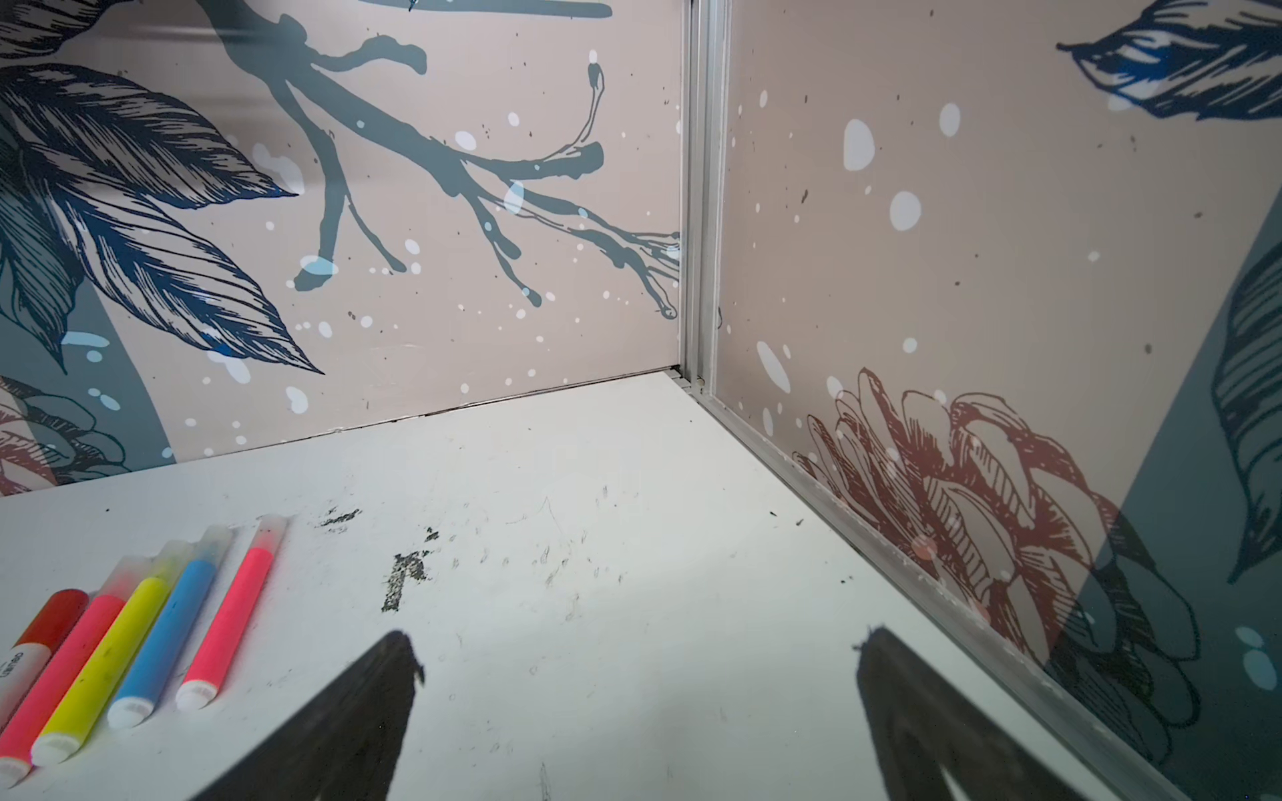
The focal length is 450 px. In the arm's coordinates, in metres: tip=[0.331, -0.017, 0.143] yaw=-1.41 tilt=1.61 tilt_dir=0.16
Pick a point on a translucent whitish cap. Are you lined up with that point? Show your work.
Translucent whitish cap: at (274, 524)
Spot straight below the gripper: below the picture
Error right in the picture ≈ -0.253 m
Error up in the picture ≈ 0.193 m
Picture right, in the arm's axes = (cos(yaw), sin(yaw)) = (cos(-1.41), sin(-1.41)) = (0.160, -0.987)
Picture up, in the arm's axes = (-sin(yaw), cos(yaw)) = (0.987, 0.160)
Move = error right · picture right + error up · picture up = -0.253 · (0.160, -0.987) + 0.193 · (0.987, 0.160) = (0.150, 0.281) m
Goal = tip + move = (0.331, -0.017) + (0.150, 0.281) = (0.481, 0.264) m
Length of the move = √(0.150² + 0.281²) = 0.319 m
Lined up (within 0.02 m)? 0.319 ≥ 0.02, so no
